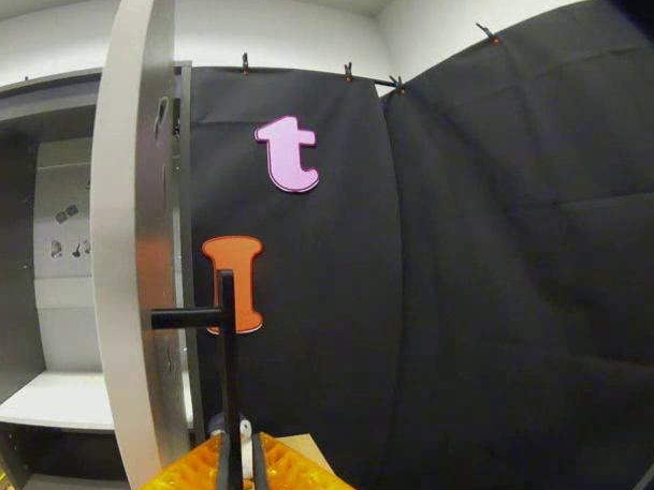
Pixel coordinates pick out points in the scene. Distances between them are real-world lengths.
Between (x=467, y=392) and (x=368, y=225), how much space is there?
65.7 centimetres

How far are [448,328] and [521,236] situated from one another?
1.263 ft

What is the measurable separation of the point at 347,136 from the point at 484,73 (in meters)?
0.559

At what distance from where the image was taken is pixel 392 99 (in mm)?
1199

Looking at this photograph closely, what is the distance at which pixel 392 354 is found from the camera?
106.7 cm

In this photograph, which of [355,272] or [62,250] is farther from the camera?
[355,272]

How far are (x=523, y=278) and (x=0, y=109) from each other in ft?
3.993

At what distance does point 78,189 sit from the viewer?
55.2 cm

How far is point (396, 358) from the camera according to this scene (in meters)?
1.075

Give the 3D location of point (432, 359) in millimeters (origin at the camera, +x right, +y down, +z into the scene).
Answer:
(348, 394, 1026)

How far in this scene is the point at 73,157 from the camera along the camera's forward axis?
547 millimetres

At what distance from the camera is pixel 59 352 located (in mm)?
514

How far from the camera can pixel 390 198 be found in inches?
43.67

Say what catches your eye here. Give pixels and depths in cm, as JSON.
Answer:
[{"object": "white shelf", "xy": [61, 402], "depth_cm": 37.9}]

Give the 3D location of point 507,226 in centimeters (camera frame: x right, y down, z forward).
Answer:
(52.4, -7.7, 92.1)

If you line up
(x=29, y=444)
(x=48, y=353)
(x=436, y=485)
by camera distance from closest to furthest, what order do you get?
(x=29, y=444) < (x=48, y=353) < (x=436, y=485)

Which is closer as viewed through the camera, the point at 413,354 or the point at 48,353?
the point at 48,353

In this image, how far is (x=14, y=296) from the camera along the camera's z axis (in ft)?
1.430
